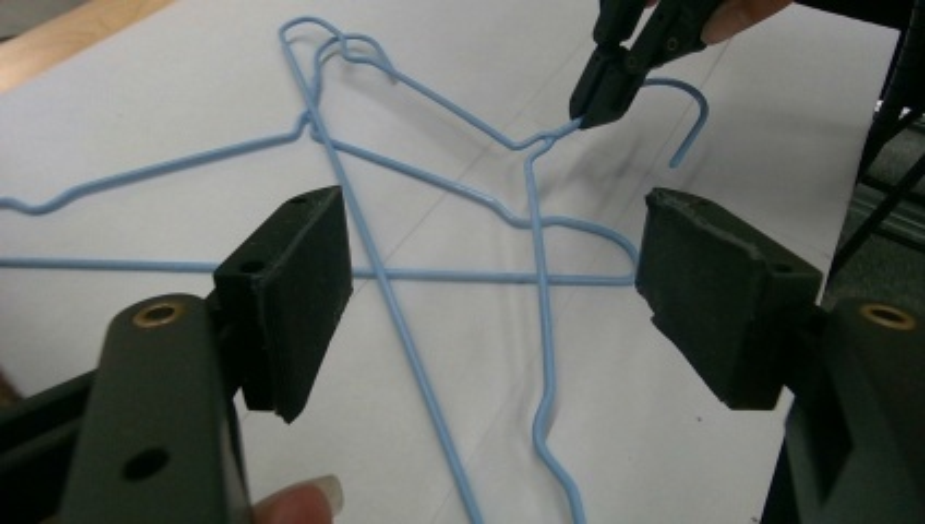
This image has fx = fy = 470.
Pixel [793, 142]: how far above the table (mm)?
0 millimetres
